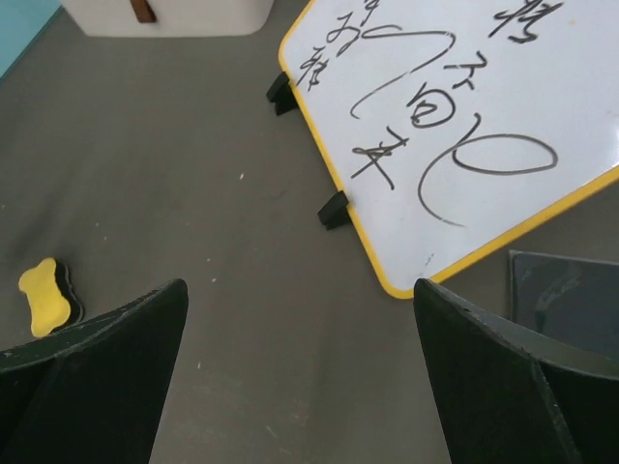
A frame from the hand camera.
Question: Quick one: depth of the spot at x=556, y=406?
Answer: From the lens, the spot at x=556, y=406 is about 68 mm away.

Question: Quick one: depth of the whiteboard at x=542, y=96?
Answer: From the lens, the whiteboard at x=542, y=96 is about 218 mm away.

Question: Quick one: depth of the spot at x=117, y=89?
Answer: From the lens, the spot at x=117, y=89 is about 460 mm away.

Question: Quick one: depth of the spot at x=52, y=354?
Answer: From the lens, the spot at x=52, y=354 is about 77 mm away.

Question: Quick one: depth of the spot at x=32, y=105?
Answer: From the lens, the spot at x=32, y=105 is about 476 mm away.

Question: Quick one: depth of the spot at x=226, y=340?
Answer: From the lens, the spot at x=226, y=340 is about 310 mm away.

